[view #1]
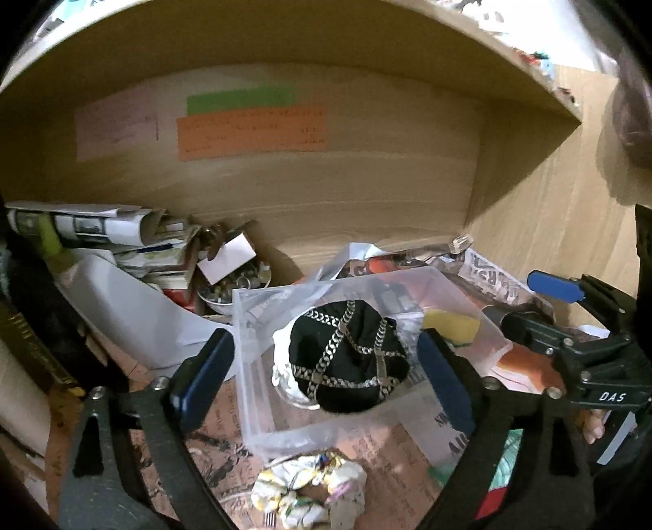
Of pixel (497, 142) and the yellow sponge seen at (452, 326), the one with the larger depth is pixel (497, 142).
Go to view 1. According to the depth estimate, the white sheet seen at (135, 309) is 0.203 m from the camera.
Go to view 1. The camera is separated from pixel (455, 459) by 0.157 m.
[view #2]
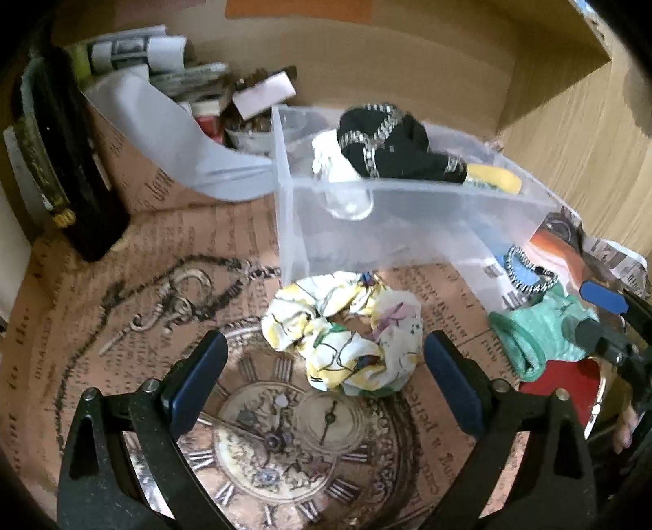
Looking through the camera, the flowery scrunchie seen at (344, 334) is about 0.115 m away.
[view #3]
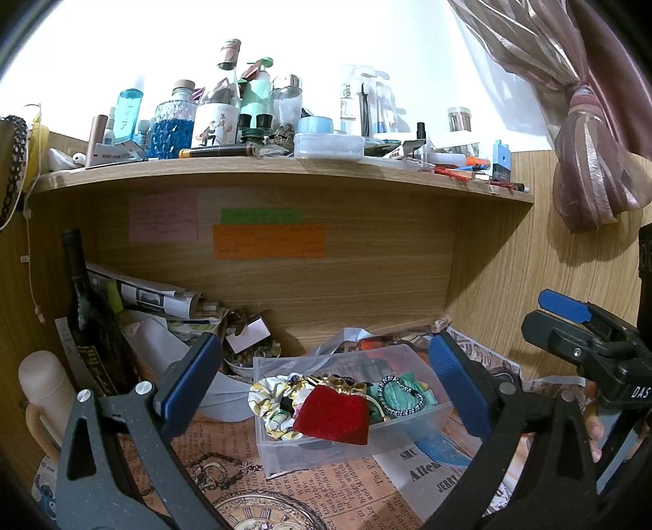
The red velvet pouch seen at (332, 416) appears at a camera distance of 0.231 m.
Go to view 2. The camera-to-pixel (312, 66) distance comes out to 0.279 m.
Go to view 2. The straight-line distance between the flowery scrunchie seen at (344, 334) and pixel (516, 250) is 0.204 m.
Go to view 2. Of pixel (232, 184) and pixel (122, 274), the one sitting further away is pixel (232, 184).
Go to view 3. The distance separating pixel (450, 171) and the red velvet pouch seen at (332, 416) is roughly 0.316 m.
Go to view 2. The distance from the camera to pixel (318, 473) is 0.084 m.
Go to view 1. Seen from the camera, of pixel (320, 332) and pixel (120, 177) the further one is pixel (120, 177).
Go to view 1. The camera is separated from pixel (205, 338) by 0.267 m.
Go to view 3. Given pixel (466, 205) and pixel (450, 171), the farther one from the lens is pixel (466, 205).
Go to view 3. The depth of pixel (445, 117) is 0.483 m.
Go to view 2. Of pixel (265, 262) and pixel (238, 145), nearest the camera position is pixel (265, 262).
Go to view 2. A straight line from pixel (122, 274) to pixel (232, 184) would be 0.136 m long.
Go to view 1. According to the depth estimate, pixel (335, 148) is 0.334 m from the camera.
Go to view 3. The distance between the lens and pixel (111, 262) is 0.358 m.
